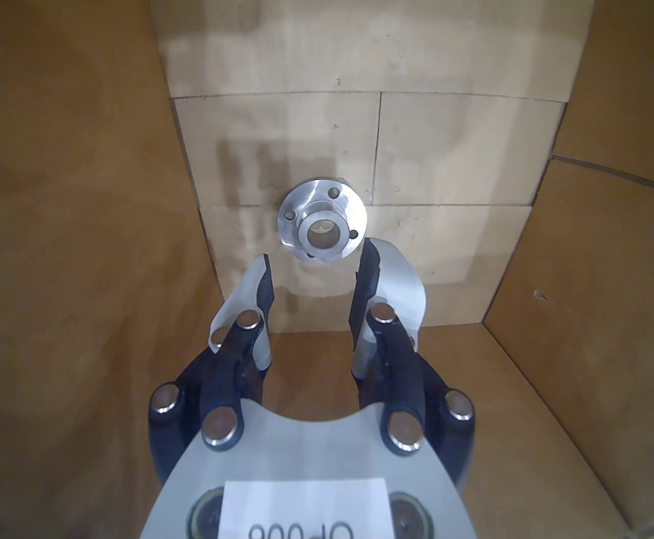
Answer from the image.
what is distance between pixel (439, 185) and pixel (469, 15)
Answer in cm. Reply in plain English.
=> Around 9.6 centimetres.
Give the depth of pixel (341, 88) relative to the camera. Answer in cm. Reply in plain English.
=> About 13.9 centimetres.
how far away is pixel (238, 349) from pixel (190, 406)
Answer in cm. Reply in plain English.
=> I'd say 2.0 centimetres.
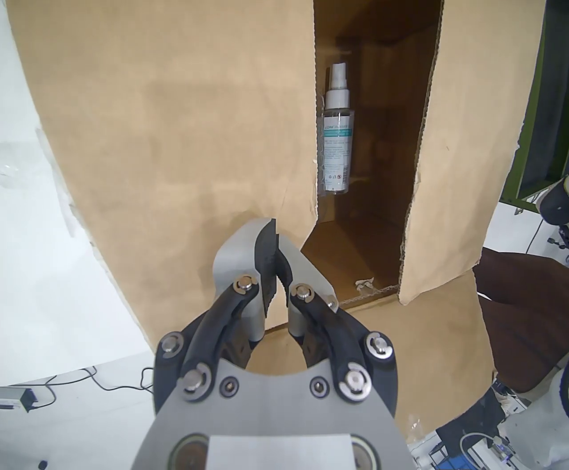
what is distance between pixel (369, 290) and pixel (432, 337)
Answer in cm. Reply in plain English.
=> Around 7.0 centimetres.
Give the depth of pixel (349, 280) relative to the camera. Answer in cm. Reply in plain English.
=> About 20.2 centimetres.
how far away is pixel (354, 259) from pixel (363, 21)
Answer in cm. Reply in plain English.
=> I'd say 23.3 centimetres.
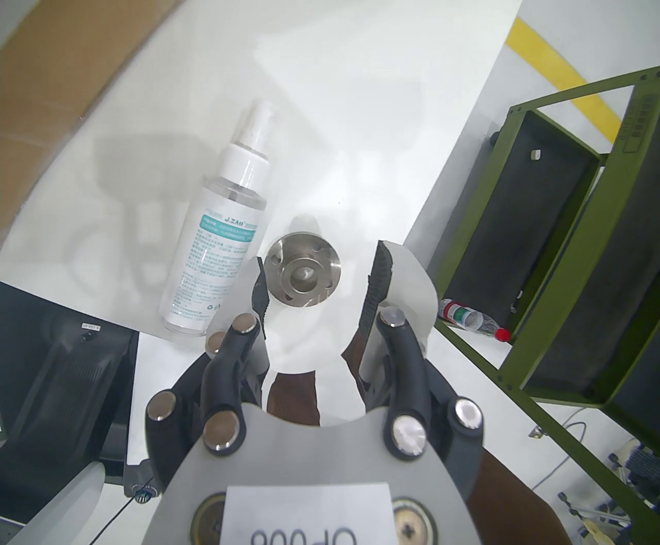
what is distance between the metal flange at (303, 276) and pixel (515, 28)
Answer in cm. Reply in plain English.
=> Around 109.4 centimetres.
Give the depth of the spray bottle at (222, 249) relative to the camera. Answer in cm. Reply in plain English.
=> About 14.5 centimetres.
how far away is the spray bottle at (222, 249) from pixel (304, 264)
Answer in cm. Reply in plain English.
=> I'd say 5.4 centimetres.
